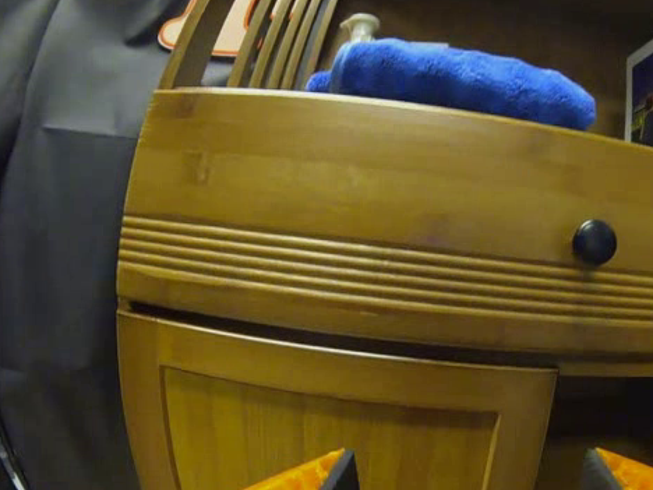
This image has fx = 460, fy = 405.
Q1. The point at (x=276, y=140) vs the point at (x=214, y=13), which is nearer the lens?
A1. the point at (x=276, y=140)

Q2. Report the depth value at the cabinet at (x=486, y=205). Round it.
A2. 19 cm

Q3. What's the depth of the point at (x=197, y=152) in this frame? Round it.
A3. 22 cm

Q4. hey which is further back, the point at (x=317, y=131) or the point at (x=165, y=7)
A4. the point at (x=165, y=7)

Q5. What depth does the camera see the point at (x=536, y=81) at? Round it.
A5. 21 cm

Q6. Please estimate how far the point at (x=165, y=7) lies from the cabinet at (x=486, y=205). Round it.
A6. 59 cm

